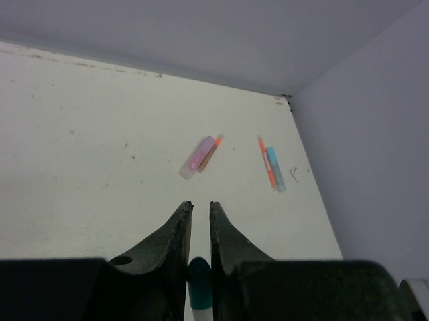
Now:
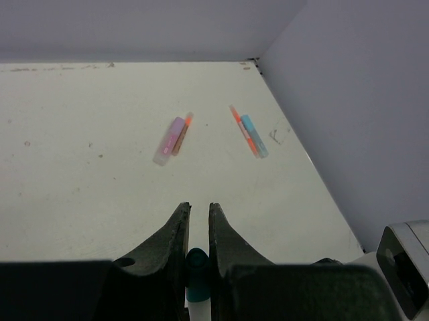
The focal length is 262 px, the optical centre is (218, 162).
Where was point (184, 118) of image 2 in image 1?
[215, 138]
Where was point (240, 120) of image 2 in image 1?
[265, 151]
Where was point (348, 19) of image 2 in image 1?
[386, 79]
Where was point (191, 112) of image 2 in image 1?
[222, 133]
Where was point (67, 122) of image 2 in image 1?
[110, 119]
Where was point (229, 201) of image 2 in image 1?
[241, 227]
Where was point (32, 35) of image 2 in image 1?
[100, 36]
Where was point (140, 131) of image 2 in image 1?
[173, 142]
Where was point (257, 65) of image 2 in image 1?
[288, 102]
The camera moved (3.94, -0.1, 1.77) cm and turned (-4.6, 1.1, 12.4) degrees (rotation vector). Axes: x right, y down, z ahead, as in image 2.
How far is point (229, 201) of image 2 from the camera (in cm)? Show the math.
Match in image 1: (241, 227)
Lens distortion: small
With the camera's turn undone = (241, 227) rotated by (4.6, -1.1, -12.4) degrees = (247, 199)
Disparity in x = 247 - 229 = 18 px
Pixels from centre = 247 - 218 = 29 px
Depth = (focal length * move right - pixels from centre * move ahead) / disparity = (262 * 3.94 - 29 * 1.77) / 18 = (1032.28 - 51.33) / 18 = 980.95 / 18 = 54.5 cm
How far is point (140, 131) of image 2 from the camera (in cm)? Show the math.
Match in image 1: (173, 142)
Lens distortion: small
With the camera's turn undone = (173, 142) rotated by (4.6, -1.1, -12.4) degrees = (162, 132)
Disparity in x = 162 - 140 = 22 px
Pixels from centre = 162 - 218 = -56 px
Depth = (focal length * move right - pixels from centre * move ahead) / disparity = (262 * 3.94 - (-56) * 1.77) / 22 = (1032.28 - (-99.12)) / 22 = 1131.4 / 22 = 51.4 cm
